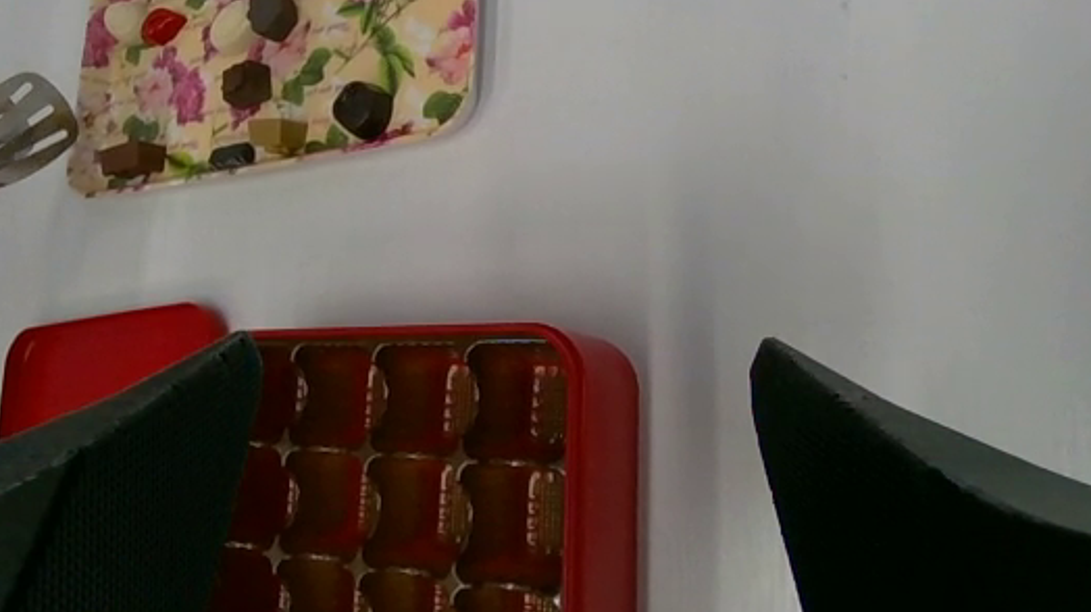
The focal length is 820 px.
Of the red box and the flowered tray, which one is farther from the camera?

the flowered tray

Grasp planning: width of the chocolate at <363, 109>?

2.8 centimetres

Need depth of the chocolate at <363, 109> from the camera.

39.5 centimetres

